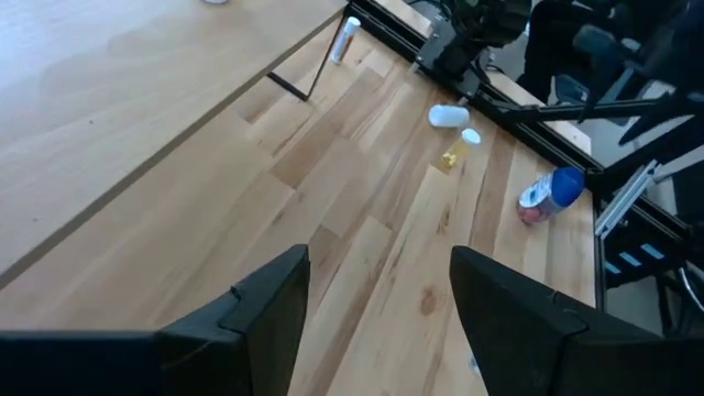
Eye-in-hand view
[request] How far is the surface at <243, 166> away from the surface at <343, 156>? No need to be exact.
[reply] 5 in
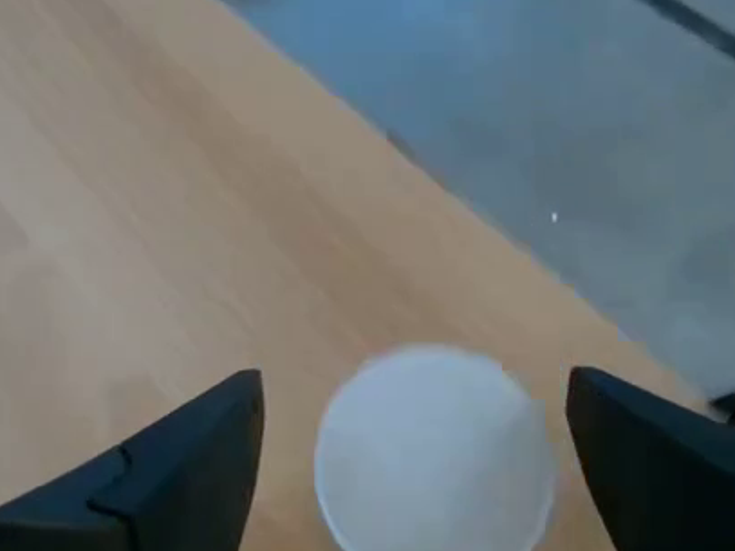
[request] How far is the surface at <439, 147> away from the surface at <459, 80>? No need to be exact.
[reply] 8 in
